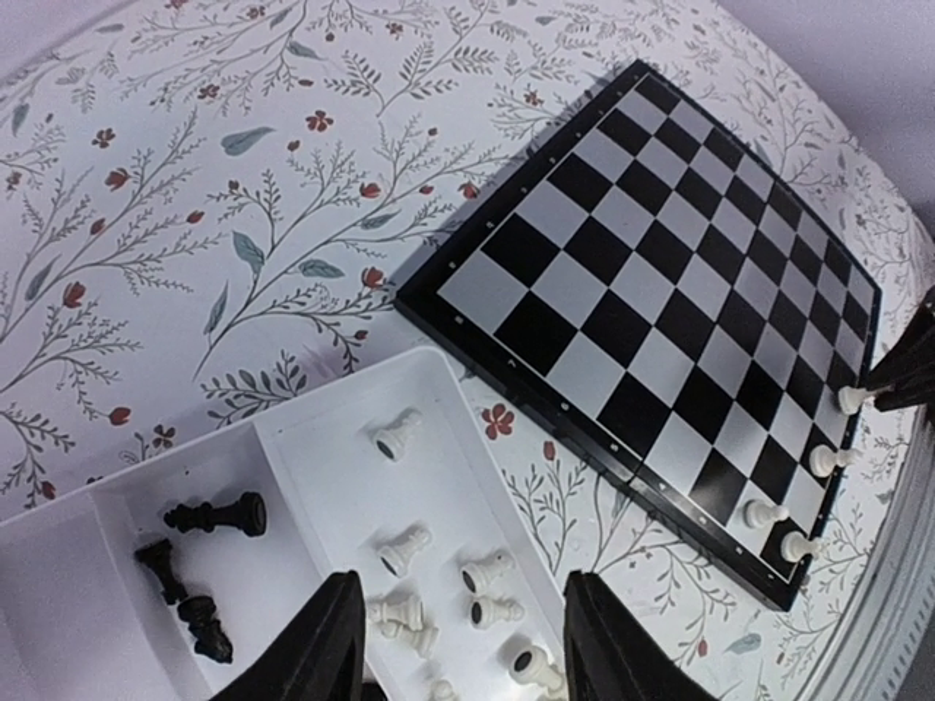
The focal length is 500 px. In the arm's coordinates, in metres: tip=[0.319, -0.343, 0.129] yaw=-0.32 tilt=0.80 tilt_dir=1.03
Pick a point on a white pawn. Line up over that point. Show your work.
White pawn: pixel (398, 554)
Where the gripper would land: (408, 550)
Gap right in the image ≈ -0.005 m
Gap up in the image ≈ -0.002 m
Image right, in the arm's axes = (cos(yaw), sin(yaw)) = (cos(-0.32), sin(-0.32)) = (0.949, -0.315)
Image up, in the arm's axes = (-sin(yaw), cos(yaw)) = (0.315, 0.949)
Move = gap right · image right + gap up · image up = -0.005 · (0.949, -0.315) + (-0.002) · (0.315, 0.949) = (-0.005, 0.000) m
New position = tip + move = (0.319, -0.343) + (-0.005, 0.000) = (0.314, -0.343) m
Distance to move = √((-0.005)² + 0.000²) = 0.005 m
Lined up before moving (within 0.02 m)? 0.005 < 0.02, so yes
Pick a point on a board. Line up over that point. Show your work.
Board: pixel (650, 295)
Where the gripper would land: (408, 550)
Gap right in the image ≈ 0.126 m
Gap up in the image ≈ 0.126 m
Image right, in the arm's axes = (cos(yaw), sin(yaw)) = (cos(-0.32), sin(-0.32)) = (0.949, -0.315)
Image up, in the arm's axes = (-sin(yaw), cos(yaw)) = (0.315, 0.949)
Move = gap right · image right + gap up · image up = 0.126 · (0.949, -0.315) + 0.126 · (0.315, 0.949) = (0.159, 0.080) m
New position = tip + move = (0.319, -0.343) + (0.159, 0.080) = (0.478, -0.263) m
Distance to move = √(0.159² + 0.080²) = 0.178 m
Lined up before moving (within 0.02 m)? 0.178 ≥ 0.02, so no
